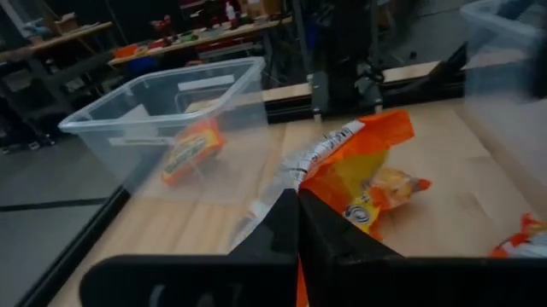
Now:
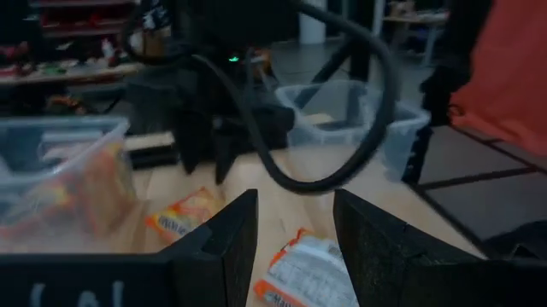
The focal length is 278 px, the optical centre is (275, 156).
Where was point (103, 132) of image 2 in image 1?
[238, 77]
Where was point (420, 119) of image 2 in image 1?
out of view
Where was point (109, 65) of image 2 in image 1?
[232, 27]
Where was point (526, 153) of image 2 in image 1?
out of view
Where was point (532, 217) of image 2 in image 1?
out of view
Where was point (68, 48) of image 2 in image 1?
[199, 14]
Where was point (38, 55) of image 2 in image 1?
[178, 28]
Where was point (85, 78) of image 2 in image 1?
[213, 41]
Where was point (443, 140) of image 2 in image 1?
out of view
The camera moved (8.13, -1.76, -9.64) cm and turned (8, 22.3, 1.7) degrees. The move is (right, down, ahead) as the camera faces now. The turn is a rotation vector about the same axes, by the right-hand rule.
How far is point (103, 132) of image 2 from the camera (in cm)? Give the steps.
In image 1: (238, 77)
Lens distortion: small
Without the rotation = (238, 77) rotated by (-8, -22.3, -1.7) degrees = (116, 113)
Disparity in y = 113 - 132 = -19 px
Pixels from centre = 113 - 156 = -43 px
Depth = (focal length × move down - pixels from centre × move ahead) / disparity = (278 × (-1.76) - (-43) × (-9.64)) / (-19) = (-489.28 - 414.52) / (-19) = -903.8 / (-19) = 47.6 cm
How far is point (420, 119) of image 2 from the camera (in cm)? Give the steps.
In image 1: out of view, so can't triangulate
Depth by eye ≈ 39.6 cm
